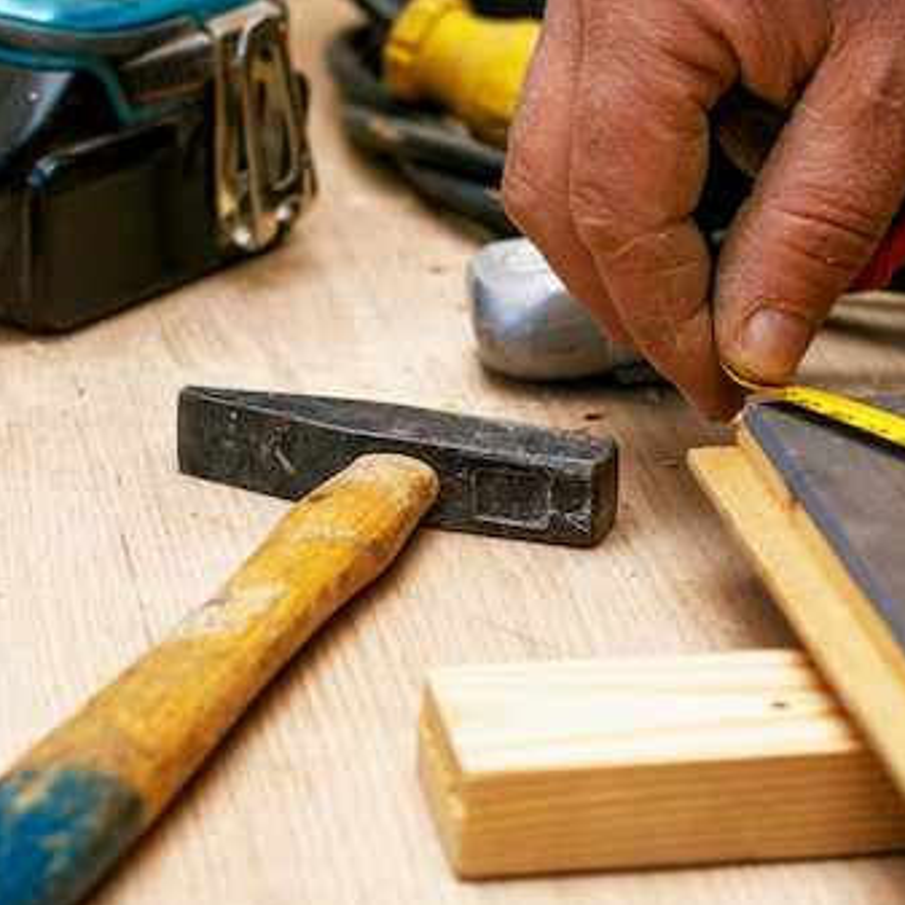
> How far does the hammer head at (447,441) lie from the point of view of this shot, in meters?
0.709 meters
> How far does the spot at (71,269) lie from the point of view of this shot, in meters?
0.799 meters
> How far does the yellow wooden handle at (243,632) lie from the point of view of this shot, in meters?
0.632 meters
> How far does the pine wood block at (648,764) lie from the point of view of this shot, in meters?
0.591 meters
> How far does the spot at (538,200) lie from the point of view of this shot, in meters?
0.697 meters
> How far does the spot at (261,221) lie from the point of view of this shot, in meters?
0.862 meters
